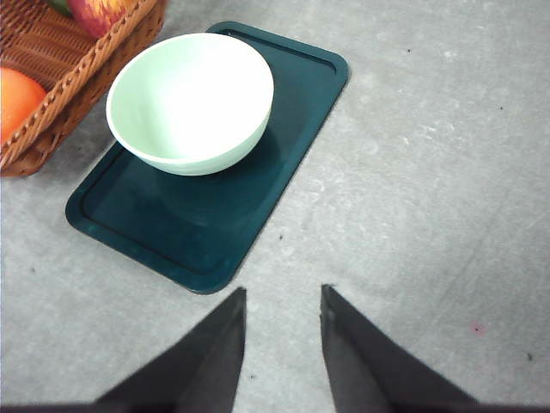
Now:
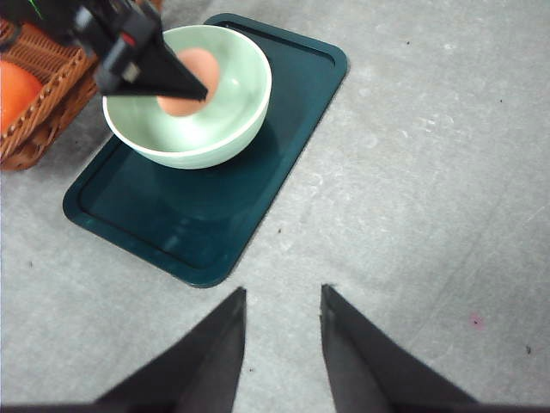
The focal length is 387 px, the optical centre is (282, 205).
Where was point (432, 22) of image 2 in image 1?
[432, 30]
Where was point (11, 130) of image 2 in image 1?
[15, 137]
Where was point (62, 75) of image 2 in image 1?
[66, 82]
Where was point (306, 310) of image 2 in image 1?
[307, 316]
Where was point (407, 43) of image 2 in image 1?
[408, 51]
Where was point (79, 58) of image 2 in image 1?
[83, 66]
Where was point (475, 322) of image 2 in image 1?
[476, 329]
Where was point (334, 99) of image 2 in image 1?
[335, 106]
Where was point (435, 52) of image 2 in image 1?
[435, 60]
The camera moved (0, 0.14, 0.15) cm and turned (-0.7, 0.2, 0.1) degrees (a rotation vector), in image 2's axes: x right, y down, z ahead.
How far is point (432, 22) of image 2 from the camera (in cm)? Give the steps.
In image 1: (432, 30)
Lens distortion: small
Without the rotation = (432, 30) rotated by (0.7, -0.2, -0.1) degrees = (431, 24)
Shift in y = 24 - 22 = 2 px, too small to triangulate
Depth ≈ 40.6 cm
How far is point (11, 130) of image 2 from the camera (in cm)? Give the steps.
In image 1: (15, 137)
Lens distortion: small
Without the rotation = (15, 137) rotated by (0.7, -0.2, -0.1) degrees = (12, 132)
Shift in y = 132 - 130 = 2 px, too small to triangulate
Depth ≈ 29.6 cm
